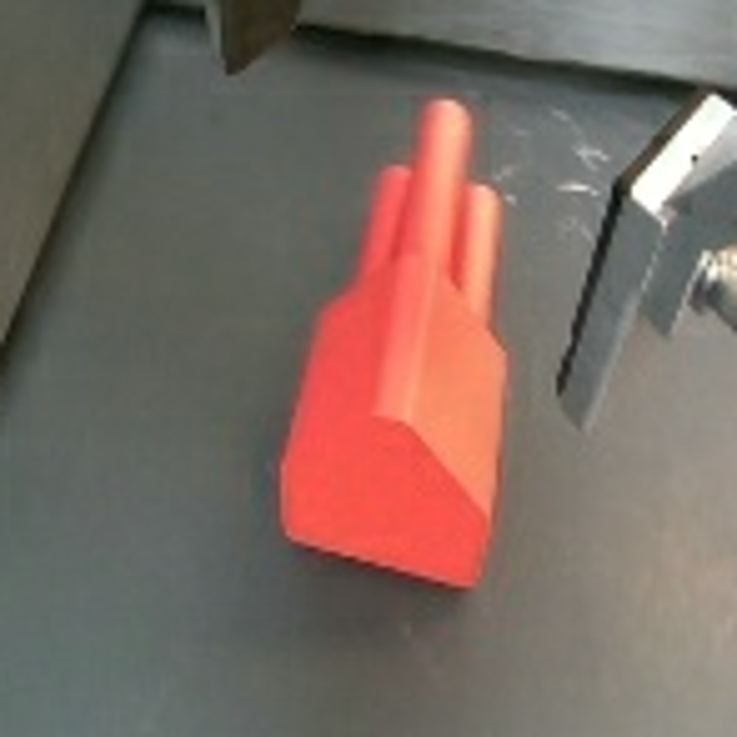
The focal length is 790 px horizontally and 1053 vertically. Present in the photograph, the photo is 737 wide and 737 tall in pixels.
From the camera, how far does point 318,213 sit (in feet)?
0.894

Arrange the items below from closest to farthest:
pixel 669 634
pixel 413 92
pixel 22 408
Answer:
pixel 669 634 → pixel 22 408 → pixel 413 92

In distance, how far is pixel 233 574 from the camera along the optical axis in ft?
0.702

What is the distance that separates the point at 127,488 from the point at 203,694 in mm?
51

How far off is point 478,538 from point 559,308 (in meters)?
0.085

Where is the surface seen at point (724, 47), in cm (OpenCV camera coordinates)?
(13.2, -9.0, 29.0)

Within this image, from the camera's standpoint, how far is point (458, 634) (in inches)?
8.21

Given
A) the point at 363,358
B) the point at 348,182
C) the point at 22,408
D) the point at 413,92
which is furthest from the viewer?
the point at 413,92

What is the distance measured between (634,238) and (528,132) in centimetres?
19.4

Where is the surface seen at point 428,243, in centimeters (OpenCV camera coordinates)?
(1.6, -2.5, 21.2)

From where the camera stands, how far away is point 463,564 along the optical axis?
7.91 inches

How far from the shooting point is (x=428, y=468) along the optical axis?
0.598ft

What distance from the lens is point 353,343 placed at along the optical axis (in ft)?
0.648

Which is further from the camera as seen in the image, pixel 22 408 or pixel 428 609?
pixel 22 408

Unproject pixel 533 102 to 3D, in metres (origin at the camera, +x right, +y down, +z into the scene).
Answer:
(0.063, -0.076, 0.300)

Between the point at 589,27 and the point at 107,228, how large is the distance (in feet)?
0.606

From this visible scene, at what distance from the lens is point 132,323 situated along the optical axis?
250 millimetres

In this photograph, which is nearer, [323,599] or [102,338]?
[323,599]

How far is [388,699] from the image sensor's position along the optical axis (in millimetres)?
200

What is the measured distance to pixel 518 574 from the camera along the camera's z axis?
0.709ft

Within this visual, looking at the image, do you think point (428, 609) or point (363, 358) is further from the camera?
point (428, 609)

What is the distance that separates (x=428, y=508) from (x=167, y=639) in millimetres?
74

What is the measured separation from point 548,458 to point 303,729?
0.091 metres
